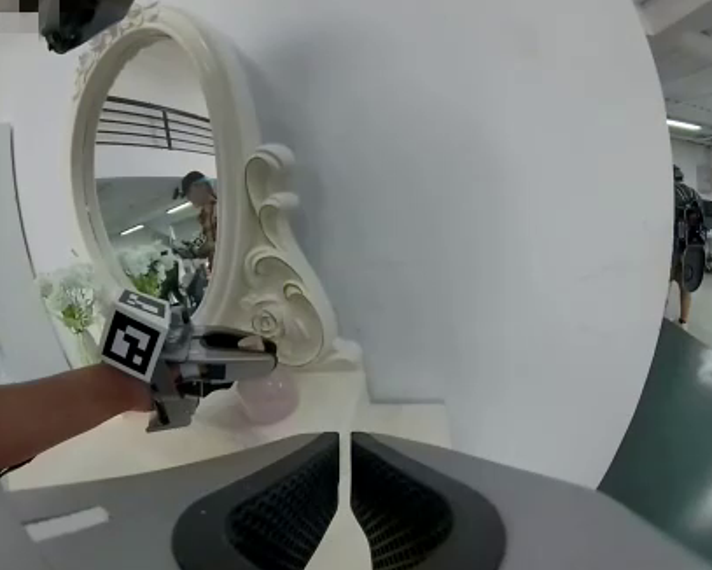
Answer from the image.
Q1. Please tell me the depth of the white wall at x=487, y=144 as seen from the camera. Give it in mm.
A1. 296 mm

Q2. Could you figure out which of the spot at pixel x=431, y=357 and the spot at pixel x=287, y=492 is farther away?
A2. the spot at pixel x=431, y=357

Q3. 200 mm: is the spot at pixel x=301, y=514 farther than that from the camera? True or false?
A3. false

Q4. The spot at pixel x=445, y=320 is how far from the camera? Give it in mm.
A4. 363 mm

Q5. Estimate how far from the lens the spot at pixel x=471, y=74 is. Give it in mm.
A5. 273 mm

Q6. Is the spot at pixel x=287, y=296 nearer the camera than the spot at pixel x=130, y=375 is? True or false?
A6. false

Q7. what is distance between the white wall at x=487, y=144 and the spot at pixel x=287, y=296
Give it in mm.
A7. 330 mm

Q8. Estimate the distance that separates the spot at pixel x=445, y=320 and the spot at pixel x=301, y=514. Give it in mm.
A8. 328 mm

